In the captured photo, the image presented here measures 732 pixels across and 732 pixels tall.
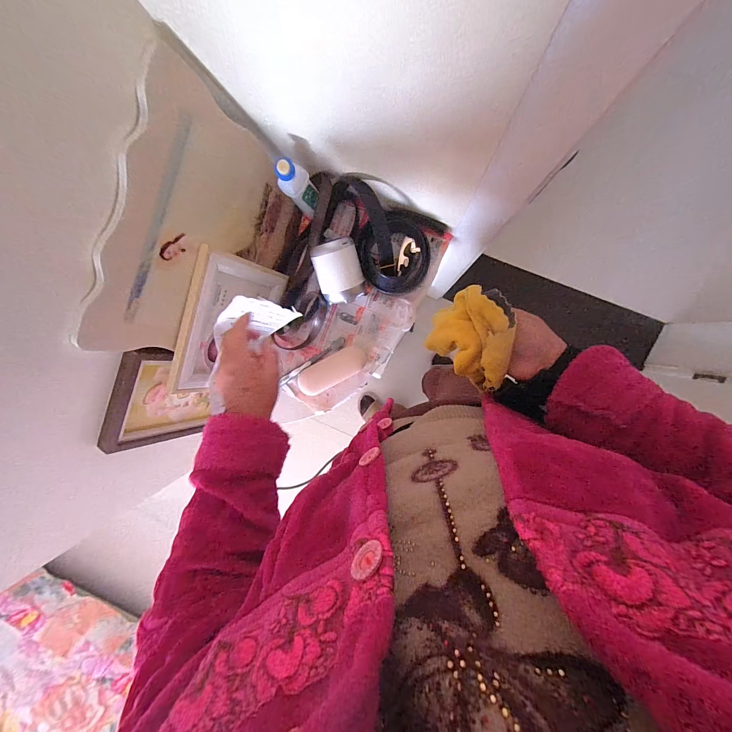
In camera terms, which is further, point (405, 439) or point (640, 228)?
point (640, 228)

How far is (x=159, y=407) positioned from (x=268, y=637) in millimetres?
413

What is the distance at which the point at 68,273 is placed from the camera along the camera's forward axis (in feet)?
1.013

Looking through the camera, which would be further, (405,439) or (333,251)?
(333,251)

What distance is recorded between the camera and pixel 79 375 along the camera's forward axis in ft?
1.221

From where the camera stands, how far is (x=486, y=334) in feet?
1.343

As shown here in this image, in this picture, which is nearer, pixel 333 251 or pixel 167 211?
pixel 167 211

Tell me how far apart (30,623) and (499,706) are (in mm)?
2115

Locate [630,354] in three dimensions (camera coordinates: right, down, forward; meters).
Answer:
(1.061, -0.046, 1.248)

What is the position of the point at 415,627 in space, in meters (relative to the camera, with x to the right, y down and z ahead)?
(0.024, 0.124, 0.147)

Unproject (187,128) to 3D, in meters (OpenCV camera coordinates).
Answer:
(-0.201, -0.267, 0.350)

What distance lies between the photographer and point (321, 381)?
22.10 inches

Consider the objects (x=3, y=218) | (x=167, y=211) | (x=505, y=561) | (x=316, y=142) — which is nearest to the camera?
(x=505, y=561)

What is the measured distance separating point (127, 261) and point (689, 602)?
19.39 inches

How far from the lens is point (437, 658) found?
0.133 m

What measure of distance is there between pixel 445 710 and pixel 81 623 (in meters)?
2.071

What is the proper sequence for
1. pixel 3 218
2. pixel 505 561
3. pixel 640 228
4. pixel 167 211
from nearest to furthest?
pixel 505 561 → pixel 3 218 → pixel 167 211 → pixel 640 228

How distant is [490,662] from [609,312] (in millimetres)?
1471

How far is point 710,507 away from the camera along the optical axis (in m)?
0.161

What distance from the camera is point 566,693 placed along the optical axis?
124mm

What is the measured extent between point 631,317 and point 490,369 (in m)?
1.207

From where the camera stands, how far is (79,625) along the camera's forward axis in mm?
1378

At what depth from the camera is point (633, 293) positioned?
1.279m
